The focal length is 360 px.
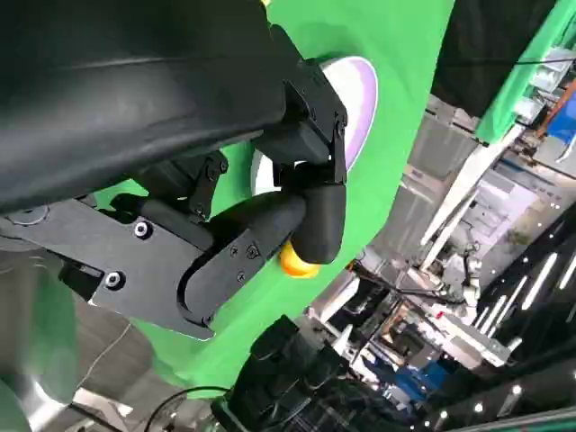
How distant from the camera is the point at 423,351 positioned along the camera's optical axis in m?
3.496

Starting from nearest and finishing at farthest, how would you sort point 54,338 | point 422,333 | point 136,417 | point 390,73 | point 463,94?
1. point 54,338
2. point 390,73
3. point 463,94
4. point 136,417
5. point 422,333

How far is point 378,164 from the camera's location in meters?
0.631

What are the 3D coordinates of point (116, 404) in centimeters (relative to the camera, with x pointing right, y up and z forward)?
(-86.1, -91.9, 171.3)

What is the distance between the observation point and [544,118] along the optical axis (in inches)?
41.75

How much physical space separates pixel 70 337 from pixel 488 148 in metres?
1.322

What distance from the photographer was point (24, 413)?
323mm

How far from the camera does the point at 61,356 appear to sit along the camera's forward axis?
15.23 inches

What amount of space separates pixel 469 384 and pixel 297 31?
537.4 centimetres

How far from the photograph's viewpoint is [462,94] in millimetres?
1037

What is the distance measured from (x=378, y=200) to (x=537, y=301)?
4.845m

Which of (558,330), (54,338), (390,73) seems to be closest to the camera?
(54,338)

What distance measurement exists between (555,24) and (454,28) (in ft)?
0.750

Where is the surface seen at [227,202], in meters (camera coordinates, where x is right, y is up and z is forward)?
(-0.064, 0.014, 0.347)

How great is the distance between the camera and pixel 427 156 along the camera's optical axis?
4.563 ft

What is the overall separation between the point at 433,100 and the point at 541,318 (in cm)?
455.3

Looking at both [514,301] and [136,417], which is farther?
[514,301]

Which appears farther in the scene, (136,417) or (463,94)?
(136,417)

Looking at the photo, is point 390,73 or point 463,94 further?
point 463,94

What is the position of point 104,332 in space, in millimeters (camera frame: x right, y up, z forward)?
(-735, -453, 1375)

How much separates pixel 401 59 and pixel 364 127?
11.5cm

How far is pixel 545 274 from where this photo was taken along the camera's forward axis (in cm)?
450.3

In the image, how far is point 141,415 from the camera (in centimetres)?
198.8
